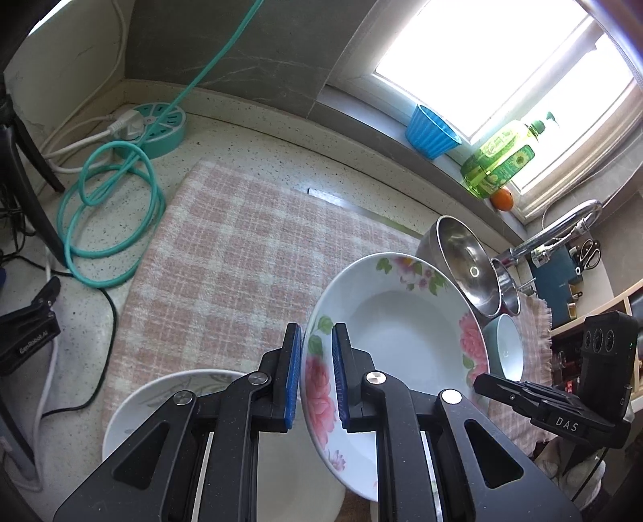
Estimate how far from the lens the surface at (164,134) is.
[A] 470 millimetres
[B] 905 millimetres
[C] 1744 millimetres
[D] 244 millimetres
D
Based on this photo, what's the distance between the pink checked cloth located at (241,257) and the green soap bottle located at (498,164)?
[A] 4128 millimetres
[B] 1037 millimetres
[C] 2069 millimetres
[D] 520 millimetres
D
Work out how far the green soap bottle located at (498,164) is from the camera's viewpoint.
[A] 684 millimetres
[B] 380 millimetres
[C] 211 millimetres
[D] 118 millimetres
B
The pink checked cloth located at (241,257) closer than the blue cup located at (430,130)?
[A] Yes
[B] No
A
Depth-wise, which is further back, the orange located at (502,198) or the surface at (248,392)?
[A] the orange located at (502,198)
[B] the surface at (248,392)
A
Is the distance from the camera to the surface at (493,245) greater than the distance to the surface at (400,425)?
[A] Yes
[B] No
A
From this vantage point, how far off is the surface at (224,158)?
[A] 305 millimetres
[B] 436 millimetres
A
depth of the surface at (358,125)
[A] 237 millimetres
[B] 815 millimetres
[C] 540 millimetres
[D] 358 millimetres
D
